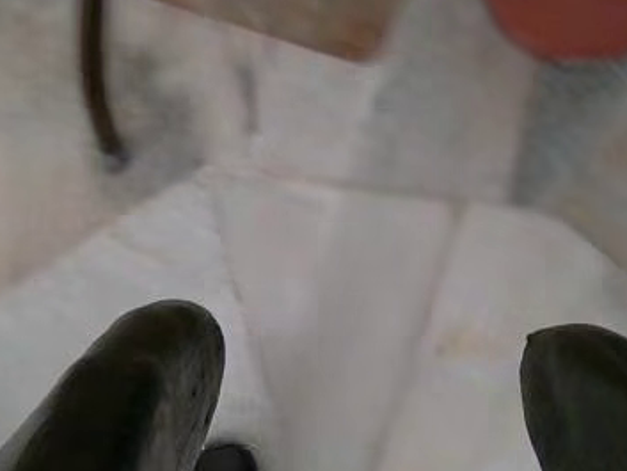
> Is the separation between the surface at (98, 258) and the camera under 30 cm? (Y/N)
N
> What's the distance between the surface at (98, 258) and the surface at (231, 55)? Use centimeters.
In the real scene, the surface at (98, 258) and the surface at (231, 55) are separated by 22.5 cm, point to point.
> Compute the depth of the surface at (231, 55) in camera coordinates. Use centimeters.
The surface at (231, 55) is at a depth of 68.3 cm.
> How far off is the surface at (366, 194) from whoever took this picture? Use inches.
Looking through the camera, the surface at (366, 194) is about 26.3 in away.
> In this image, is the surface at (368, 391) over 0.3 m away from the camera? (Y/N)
Y
